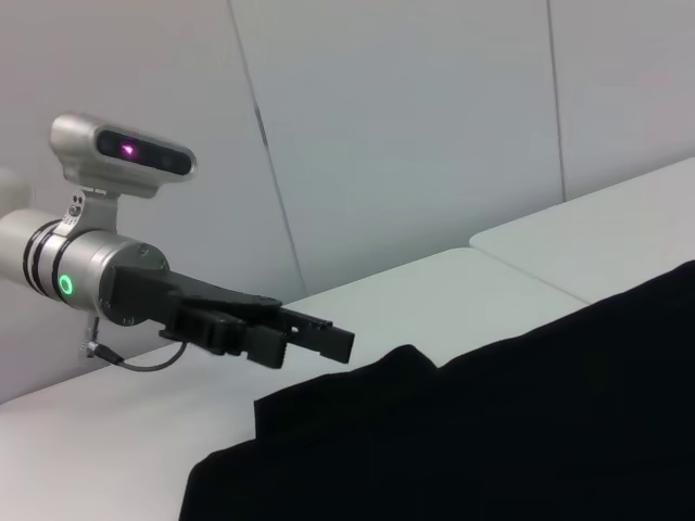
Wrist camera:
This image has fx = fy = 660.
Operator: From the camera, how far is the point at <547, 282>?
Robot: About 27.0 inches.
Operator: Does the point at <249, 464> lie beyond 49 inches of the camera? (yes/no)
Robot: No
Operator: Please report how much more distance separates the camera from the point at <544, 49> than from the point at <582, 411>.
Robot: 14.1 inches behind.
Operator: what's the gap in depth from the point at <123, 410> to the point at <653, 178>
Robot: Depth difference is 9.9 inches.
Operator: Along the viewing direction, how far away is the point at <54, 240>?
Robot: 19.6 inches, roughly.
